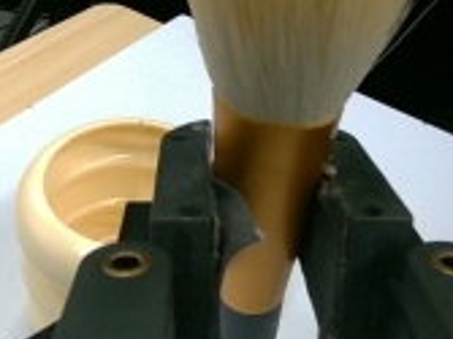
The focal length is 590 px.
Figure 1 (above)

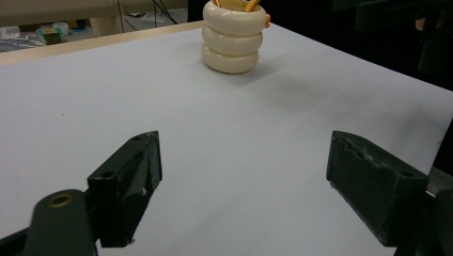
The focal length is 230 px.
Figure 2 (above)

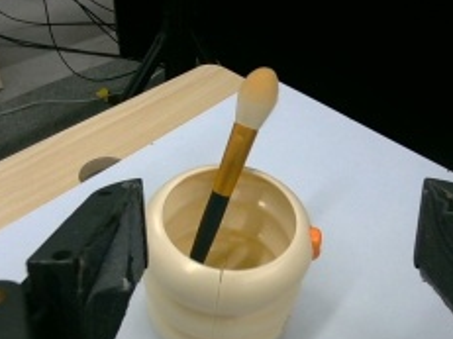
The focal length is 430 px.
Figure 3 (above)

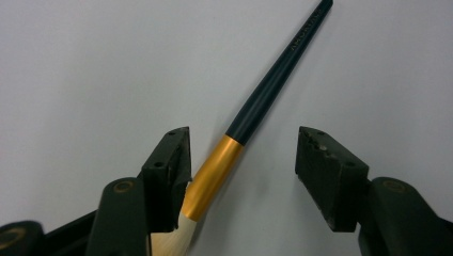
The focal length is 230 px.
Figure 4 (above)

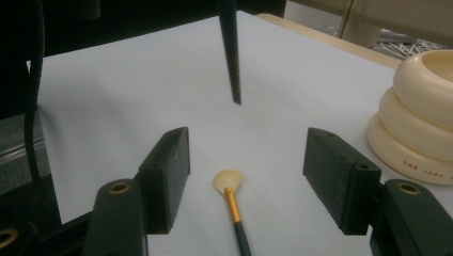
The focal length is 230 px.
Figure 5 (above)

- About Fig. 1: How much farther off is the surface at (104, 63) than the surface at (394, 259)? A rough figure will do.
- 41 centimetres
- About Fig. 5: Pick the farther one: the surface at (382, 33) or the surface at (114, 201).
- the surface at (382, 33)
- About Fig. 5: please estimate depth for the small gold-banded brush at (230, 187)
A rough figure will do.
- 22 centimetres
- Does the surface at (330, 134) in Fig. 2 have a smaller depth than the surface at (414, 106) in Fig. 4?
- no
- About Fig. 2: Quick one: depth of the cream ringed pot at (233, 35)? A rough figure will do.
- 35 centimetres
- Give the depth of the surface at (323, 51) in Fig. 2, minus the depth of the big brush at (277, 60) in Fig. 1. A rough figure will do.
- 45 centimetres
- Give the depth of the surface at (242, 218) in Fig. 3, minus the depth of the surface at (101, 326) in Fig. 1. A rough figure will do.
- 22 centimetres
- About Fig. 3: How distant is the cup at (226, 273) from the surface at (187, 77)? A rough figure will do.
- 40 centimetres
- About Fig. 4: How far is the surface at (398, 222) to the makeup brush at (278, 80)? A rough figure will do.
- 9 centimetres
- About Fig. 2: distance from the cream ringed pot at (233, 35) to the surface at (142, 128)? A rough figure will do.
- 19 centimetres
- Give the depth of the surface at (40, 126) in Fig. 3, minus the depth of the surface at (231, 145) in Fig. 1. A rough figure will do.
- 140 centimetres
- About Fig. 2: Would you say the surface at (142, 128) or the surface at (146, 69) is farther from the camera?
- the surface at (146, 69)
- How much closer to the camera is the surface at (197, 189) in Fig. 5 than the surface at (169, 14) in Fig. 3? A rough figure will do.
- 112 centimetres
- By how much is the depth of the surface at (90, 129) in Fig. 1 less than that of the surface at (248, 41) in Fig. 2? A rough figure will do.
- 7 centimetres
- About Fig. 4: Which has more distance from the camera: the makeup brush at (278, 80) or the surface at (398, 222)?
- the makeup brush at (278, 80)
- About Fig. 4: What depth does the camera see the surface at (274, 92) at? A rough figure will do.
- 13 centimetres
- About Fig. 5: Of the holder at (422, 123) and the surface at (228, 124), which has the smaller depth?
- the holder at (422, 123)
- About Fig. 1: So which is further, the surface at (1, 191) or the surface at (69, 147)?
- the surface at (1, 191)
